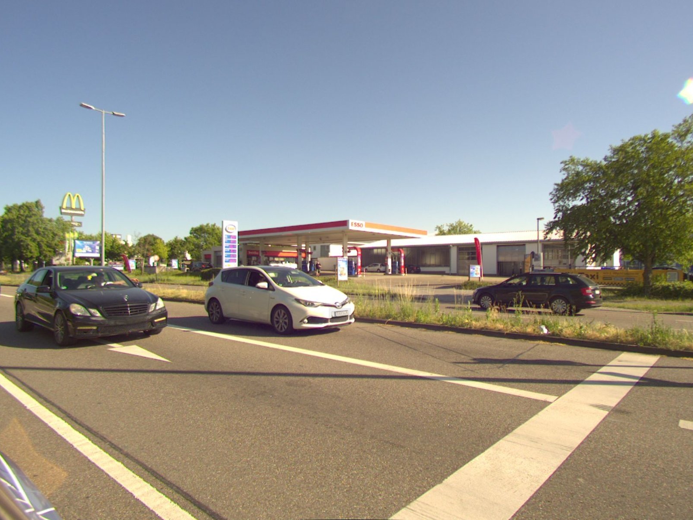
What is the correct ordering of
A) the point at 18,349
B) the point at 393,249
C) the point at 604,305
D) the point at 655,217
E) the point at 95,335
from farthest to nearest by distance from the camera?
the point at 393,249 > the point at 655,217 > the point at 604,305 > the point at 95,335 > the point at 18,349

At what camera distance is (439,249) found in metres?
65.0

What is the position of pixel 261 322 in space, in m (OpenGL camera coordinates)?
(-1.89, -1.34, -9.63)

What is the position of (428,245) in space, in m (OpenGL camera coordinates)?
(12.69, 2.18, -66.62)

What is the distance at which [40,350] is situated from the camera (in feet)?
25.5

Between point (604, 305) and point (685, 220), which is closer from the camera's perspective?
point (604, 305)

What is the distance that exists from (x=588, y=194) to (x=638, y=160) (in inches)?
130

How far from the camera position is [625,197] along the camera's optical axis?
2198 cm

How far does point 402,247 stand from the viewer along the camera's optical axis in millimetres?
69120

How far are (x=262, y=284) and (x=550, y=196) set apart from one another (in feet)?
63.9

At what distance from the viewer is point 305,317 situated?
8.90 m

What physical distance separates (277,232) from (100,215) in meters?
29.1

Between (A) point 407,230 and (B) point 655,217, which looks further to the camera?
(A) point 407,230

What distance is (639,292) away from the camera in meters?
13.8

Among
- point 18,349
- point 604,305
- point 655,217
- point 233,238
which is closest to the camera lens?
point 18,349

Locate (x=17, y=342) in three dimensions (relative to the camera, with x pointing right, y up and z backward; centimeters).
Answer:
(-657, -160, -873)

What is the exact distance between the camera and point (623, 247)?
22.3 metres

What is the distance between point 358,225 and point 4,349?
40.2 metres

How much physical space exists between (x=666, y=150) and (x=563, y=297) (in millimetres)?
10914

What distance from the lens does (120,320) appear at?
891 cm

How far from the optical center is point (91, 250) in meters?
70.4

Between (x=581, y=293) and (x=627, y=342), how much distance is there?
759 cm

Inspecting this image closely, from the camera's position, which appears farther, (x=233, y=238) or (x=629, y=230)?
(x=233, y=238)
